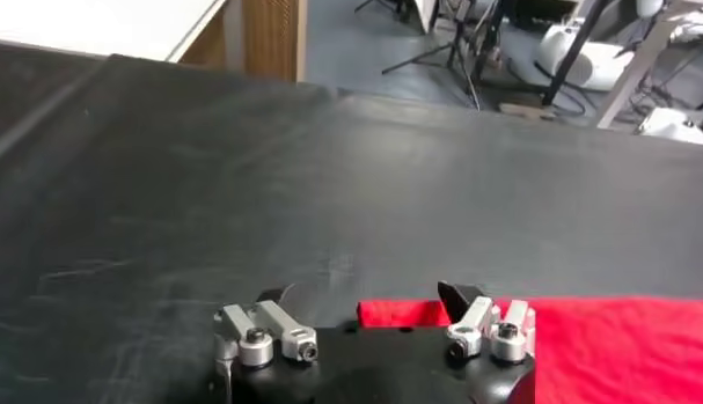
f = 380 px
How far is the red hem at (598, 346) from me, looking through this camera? roughly 21.6 cm
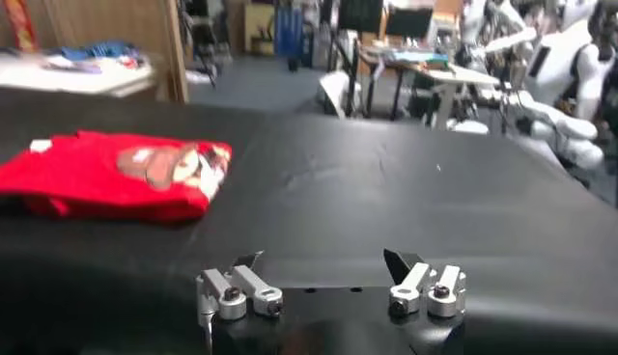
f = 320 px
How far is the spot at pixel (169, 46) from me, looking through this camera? roughly 153.2 cm
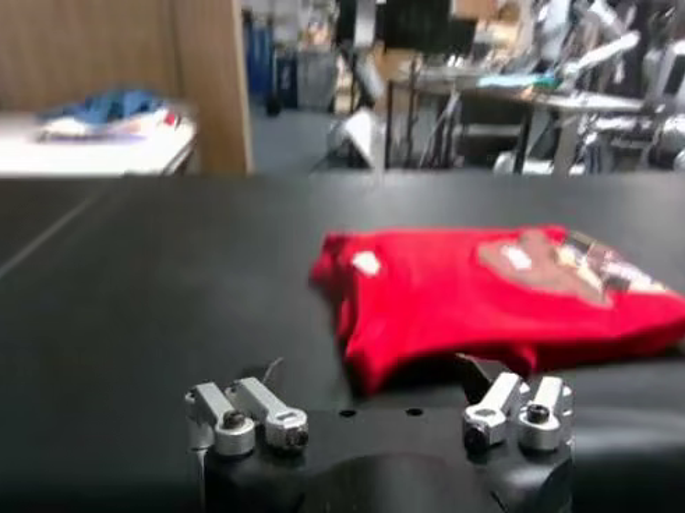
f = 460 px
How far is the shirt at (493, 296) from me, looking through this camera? roughly 36.3 cm
